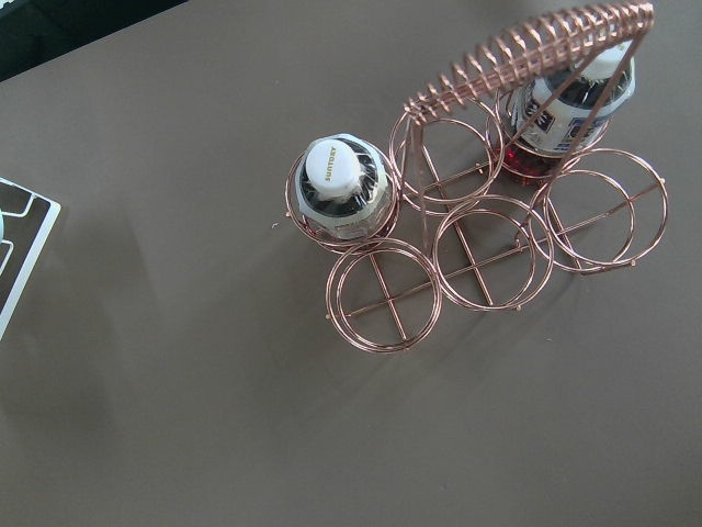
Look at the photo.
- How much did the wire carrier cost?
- The photo doesn't show what the carrier cost, so I can't tell.
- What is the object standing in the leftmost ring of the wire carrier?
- A bottle with a white cap
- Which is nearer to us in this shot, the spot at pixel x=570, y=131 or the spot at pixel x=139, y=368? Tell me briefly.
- The spot at pixel x=570, y=131.
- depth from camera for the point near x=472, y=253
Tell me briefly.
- Somewhere near 488 millimeters.
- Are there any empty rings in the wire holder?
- Yes, several are empty.
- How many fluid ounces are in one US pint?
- 16 fluid ounces
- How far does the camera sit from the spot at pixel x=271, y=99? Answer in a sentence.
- Its depth is about 528 millimeters.
